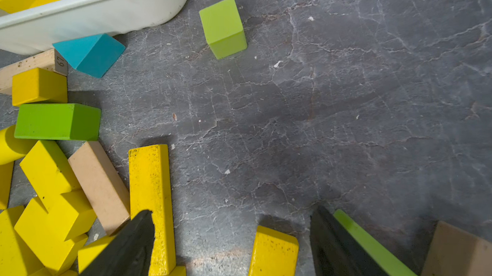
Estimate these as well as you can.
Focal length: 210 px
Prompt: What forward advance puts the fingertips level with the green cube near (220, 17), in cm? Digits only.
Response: 11.5

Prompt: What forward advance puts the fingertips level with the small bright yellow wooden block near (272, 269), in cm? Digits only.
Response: 2.0

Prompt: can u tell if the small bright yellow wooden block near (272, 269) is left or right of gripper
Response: right

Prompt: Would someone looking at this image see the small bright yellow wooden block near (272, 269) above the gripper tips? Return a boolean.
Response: False

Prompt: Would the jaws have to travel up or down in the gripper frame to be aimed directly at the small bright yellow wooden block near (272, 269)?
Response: down

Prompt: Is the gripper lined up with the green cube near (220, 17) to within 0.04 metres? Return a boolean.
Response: False

